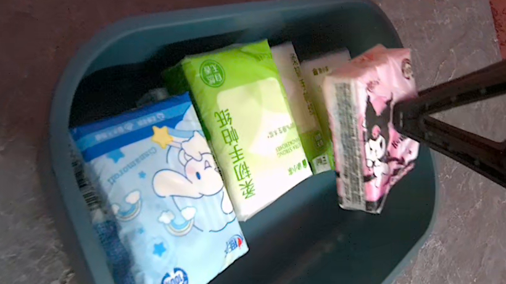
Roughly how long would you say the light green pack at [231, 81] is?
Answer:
7.2 centimeters
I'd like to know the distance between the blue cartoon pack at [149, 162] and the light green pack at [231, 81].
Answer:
5.7 centimeters
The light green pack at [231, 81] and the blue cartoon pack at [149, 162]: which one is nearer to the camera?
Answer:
The blue cartoon pack
